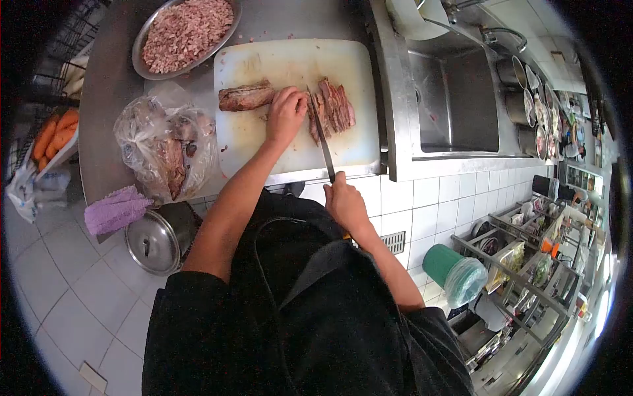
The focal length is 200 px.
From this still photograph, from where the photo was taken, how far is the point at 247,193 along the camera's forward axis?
1.103ft

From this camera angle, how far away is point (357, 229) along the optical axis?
1.239 ft

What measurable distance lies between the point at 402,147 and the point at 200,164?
46.9 cm

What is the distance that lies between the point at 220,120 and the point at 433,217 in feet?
5.77

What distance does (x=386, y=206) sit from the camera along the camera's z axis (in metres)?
1.44

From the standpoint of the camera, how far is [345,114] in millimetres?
435

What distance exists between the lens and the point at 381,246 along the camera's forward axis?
1.244 ft

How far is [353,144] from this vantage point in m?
0.48

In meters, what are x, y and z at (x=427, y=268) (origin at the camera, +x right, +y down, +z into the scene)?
(1.123, 0.599, 1.752)

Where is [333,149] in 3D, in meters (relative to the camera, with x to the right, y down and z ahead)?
(0.043, -0.140, 0.470)

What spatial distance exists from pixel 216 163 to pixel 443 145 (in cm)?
94.0

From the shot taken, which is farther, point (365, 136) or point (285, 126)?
point (365, 136)

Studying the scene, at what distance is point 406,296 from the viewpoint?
33.3cm

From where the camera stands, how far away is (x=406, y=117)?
0.42 m

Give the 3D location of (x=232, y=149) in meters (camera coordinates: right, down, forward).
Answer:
(-0.193, -0.136, 0.428)

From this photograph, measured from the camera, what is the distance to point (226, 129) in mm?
412

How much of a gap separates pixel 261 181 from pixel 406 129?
1.169 feet

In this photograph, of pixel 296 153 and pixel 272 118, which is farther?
pixel 296 153

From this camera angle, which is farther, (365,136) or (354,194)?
(365,136)

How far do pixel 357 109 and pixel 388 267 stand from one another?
0.37 m

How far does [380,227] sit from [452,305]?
92.3 cm
